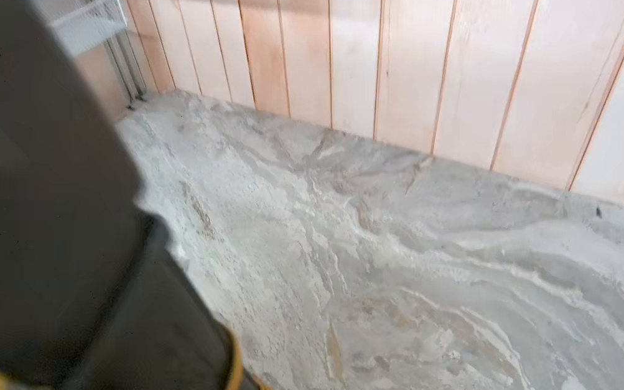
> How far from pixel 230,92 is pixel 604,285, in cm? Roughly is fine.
54 cm
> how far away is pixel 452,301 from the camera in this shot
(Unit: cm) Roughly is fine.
39 cm
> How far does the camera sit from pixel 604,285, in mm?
387 mm
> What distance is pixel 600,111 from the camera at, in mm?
428 mm
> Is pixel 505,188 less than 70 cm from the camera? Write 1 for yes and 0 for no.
1
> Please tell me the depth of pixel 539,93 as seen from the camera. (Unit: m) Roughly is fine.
0.45 m
